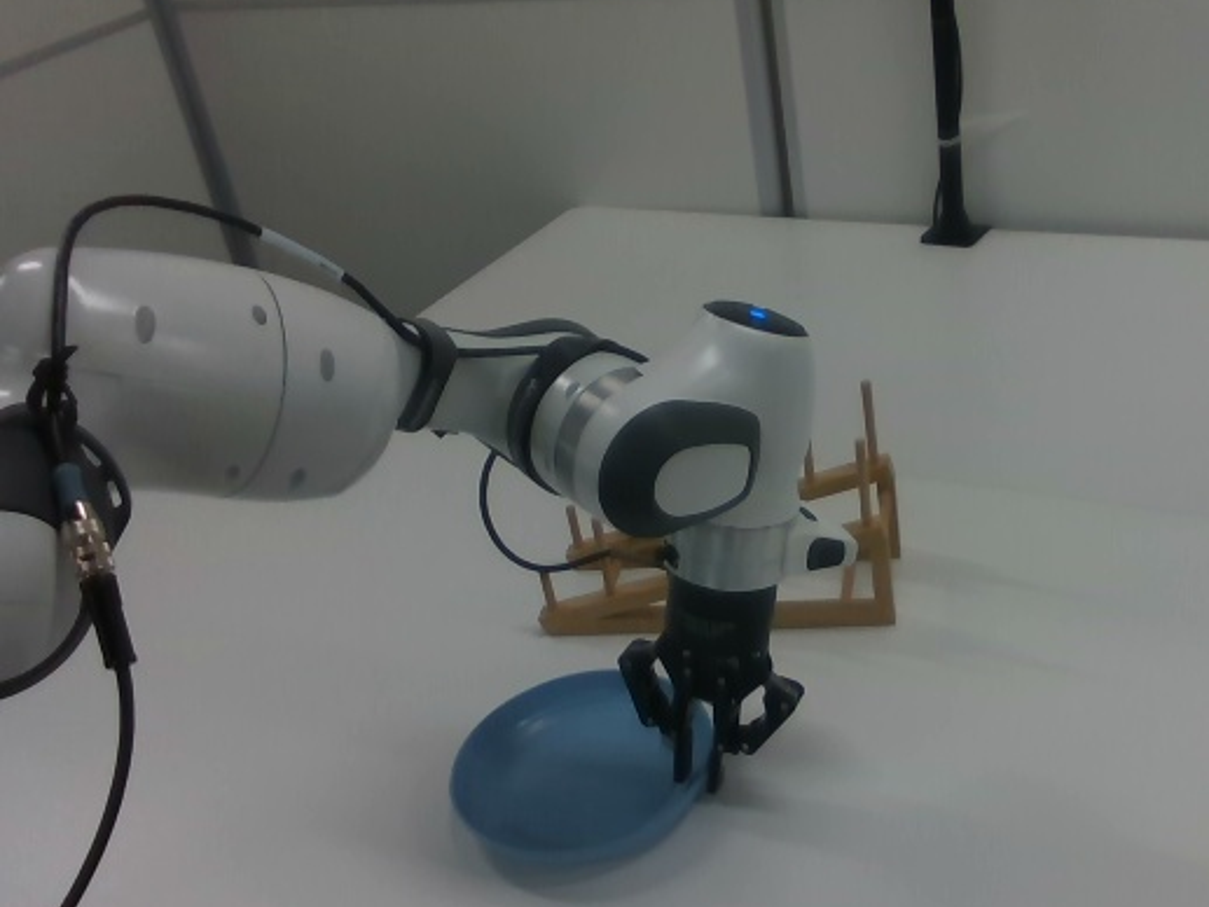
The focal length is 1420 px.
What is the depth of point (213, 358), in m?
0.614
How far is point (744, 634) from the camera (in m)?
0.948
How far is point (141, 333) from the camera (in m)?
0.596
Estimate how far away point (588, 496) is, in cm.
83.0
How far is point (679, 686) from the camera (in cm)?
99.1
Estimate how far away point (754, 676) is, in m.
0.976
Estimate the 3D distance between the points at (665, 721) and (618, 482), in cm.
26.3
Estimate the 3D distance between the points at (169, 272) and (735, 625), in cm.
44.1
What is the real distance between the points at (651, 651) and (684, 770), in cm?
10.0
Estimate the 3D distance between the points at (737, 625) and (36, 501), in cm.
49.2
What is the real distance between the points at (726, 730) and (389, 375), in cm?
41.3
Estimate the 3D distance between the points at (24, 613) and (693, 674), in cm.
51.6
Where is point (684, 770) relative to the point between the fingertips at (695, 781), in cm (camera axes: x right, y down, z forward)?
-0.9, -0.9, 0.0
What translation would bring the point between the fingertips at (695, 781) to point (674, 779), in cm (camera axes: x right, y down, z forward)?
-1.5, -0.3, -0.9
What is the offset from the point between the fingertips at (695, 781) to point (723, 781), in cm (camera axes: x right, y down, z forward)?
2.1, -0.3, -1.6
